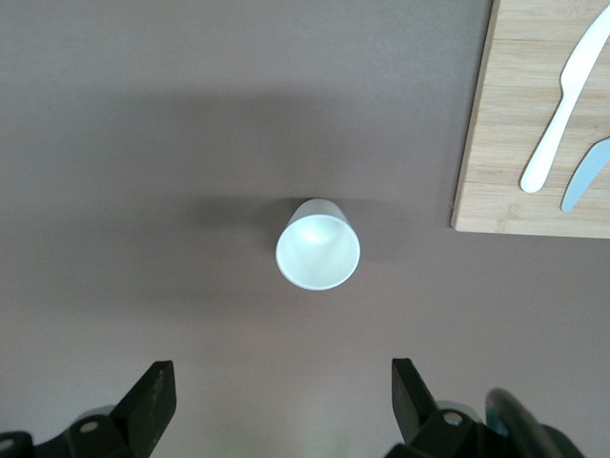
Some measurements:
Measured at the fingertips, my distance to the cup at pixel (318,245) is 257 mm.
